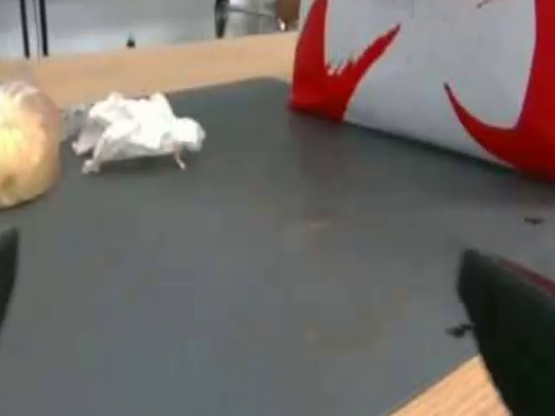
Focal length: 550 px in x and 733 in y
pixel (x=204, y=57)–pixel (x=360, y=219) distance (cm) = 44.3
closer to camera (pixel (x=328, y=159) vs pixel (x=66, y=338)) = pixel (x=66, y=338)
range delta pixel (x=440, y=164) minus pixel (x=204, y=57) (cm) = -29.6
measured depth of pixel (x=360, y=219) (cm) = 34.4
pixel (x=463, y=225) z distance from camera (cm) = 34.3
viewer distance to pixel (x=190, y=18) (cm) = 339.7
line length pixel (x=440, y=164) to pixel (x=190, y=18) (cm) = 315.4
